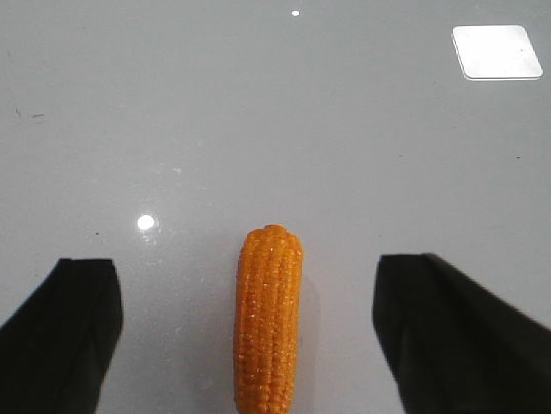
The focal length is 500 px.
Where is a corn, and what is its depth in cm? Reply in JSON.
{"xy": [269, 276], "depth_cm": 34.0}
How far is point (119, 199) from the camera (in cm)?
43.7
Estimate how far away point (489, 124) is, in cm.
46.3
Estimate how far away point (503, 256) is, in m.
0.385
